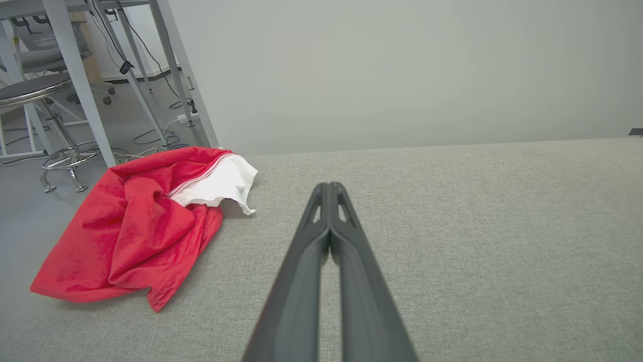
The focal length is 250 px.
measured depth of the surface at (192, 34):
576 millimeters
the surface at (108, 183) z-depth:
282 millimeters
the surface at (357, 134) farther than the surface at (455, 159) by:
284 millimeters
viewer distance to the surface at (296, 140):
728 millimeters
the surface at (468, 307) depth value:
222 millimeters
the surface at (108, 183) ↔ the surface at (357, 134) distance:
558 millimeters
